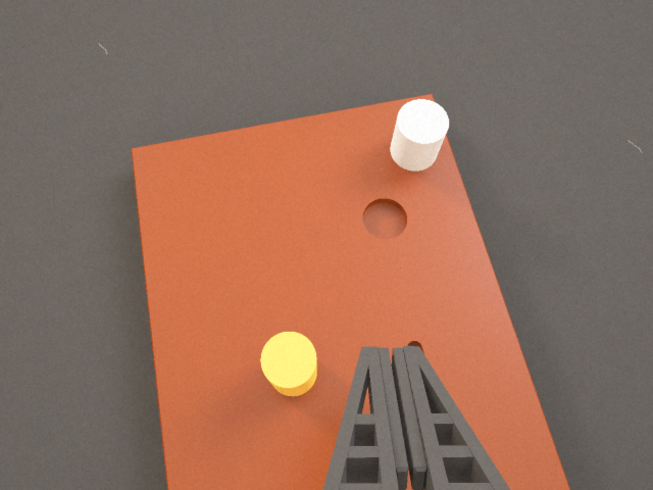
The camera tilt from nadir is 21 deg.
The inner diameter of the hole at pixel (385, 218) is 0.7 inches.
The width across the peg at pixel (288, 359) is 0.7 inches.
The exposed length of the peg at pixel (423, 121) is 0.8 inches.
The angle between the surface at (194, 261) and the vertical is 90 deg.
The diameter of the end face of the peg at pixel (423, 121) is 0.8 inches.
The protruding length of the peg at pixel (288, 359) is 1.1 inches.
